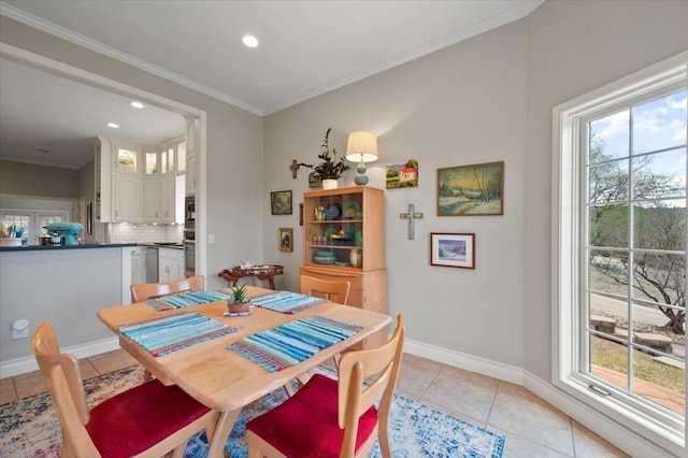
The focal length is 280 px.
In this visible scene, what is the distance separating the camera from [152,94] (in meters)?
2.90

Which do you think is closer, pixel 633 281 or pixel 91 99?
pixel 633 281

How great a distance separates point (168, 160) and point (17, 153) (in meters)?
3.43

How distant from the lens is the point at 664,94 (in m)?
1.47

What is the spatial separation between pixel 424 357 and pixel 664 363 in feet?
5.08

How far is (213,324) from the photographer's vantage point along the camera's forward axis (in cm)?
132

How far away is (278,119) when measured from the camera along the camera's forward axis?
379cm

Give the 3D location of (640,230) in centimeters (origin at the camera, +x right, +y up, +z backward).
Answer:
(167, -1, -159)

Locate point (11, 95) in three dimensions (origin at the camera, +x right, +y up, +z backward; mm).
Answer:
(-4007, 1612, -3402)

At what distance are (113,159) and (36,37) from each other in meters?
3.15

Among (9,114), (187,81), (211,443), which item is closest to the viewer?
(211,443)

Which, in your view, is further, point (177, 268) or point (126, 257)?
point (177, 268)

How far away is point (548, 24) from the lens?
1952 millimetres

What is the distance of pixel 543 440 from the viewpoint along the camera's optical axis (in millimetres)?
1606

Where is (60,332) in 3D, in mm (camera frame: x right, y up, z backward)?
(-2571, -942, -2564)

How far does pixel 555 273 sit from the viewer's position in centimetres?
191

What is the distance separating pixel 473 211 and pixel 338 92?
2006 millimetres

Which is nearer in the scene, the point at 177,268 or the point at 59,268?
the point at 59,268

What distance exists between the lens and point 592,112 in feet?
5.87

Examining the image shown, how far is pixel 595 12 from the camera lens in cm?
168

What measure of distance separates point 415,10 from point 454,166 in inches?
48.3

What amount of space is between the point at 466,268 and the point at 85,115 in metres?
5.29

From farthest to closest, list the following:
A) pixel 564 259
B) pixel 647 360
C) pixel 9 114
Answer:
pixel 9 114 → pixel 564 259 → pixel 647 360
